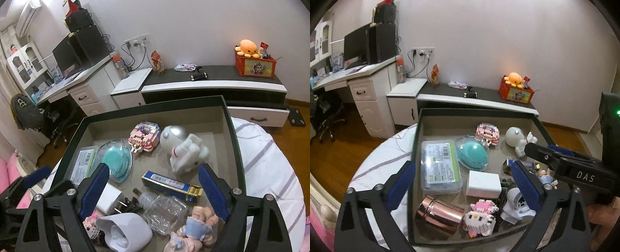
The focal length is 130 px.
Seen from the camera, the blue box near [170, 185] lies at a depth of 151 millimeters.
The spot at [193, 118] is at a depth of 214 millimeters.
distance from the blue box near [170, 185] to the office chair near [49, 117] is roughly 1831 millimeters
